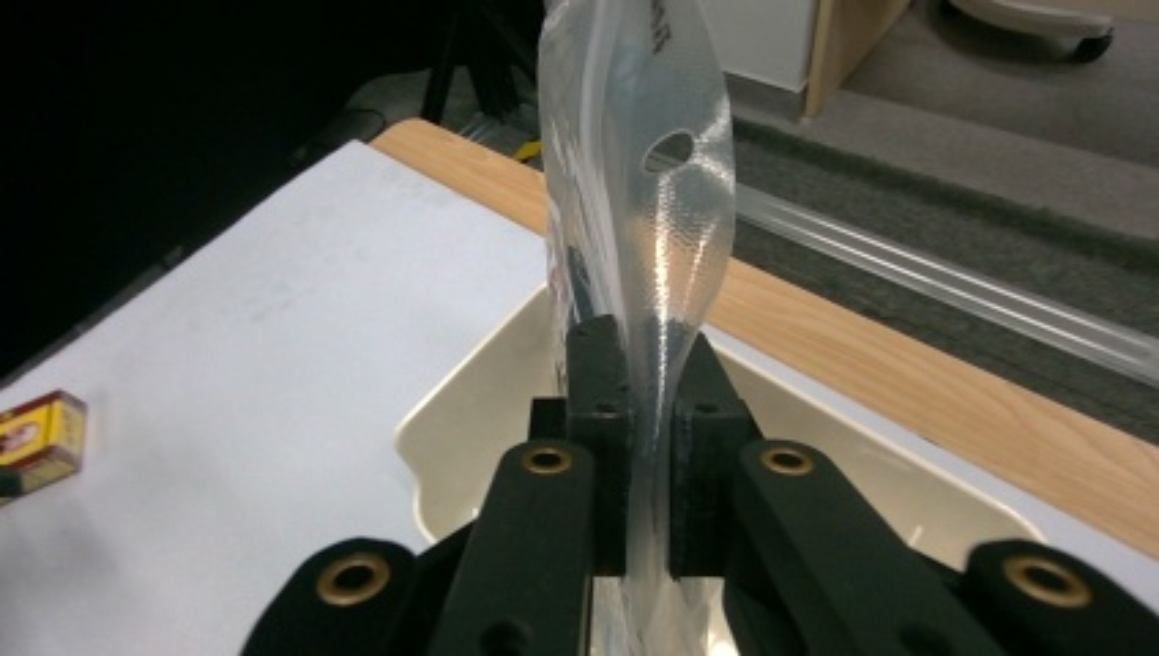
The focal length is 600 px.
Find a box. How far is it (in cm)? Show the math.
Position in the image: (39, 433)
Opposite edges: (43, 394), (43, 485)
Size in the image = 485 − 394 = 91 px
Actual size ≈ 6.2 cm
Distance from the camera = focal length × actual size ÷ size in the image = 600 × 6.2 ÷ 91 = 40.9 cm
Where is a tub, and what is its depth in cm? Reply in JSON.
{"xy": [479, 397], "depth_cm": 29.4}
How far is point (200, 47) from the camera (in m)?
1.214
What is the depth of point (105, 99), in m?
1.132
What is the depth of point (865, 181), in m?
1.244
